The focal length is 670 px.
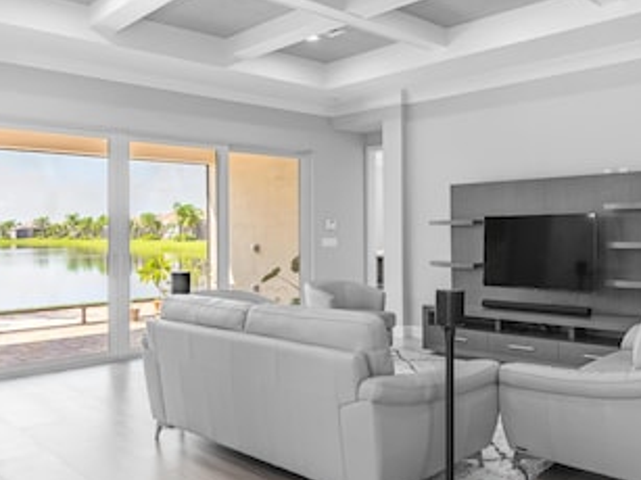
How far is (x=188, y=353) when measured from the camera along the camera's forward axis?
384 cm

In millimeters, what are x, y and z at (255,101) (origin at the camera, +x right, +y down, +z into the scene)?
(-674, -1549, 7656)

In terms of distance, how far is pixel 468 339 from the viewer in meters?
6.21

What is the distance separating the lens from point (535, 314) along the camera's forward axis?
588 cm

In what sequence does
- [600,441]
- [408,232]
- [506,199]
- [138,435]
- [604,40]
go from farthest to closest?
[408,232]
[506,199]
[604,40]
[138,435]
[600,441]

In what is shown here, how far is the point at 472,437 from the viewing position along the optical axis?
316 centimetres

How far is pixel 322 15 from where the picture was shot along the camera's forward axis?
16.7ft

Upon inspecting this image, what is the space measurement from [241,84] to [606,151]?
3.74 metres

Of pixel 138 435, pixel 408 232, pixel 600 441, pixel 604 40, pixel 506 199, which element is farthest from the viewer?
pixel 408 232

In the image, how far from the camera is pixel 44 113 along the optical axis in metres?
6.41

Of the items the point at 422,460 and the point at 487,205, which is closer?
the point at 422,460

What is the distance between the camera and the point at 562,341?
5489mm

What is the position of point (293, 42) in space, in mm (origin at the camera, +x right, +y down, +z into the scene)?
(-207, -1718, 5915)

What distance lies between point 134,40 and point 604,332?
15.3ft

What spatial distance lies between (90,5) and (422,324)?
4.15 metres

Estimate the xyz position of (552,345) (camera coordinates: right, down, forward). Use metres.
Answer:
(1.99, 0.91, 5.55)

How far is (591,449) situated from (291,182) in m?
5.72

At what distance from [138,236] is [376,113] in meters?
2.89

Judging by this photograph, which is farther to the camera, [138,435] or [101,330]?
[101,330]

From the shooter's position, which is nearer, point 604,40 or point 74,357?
point 604,40

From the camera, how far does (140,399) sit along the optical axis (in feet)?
17.3

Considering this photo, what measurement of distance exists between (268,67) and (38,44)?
79.7 inches

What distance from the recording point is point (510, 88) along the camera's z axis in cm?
635
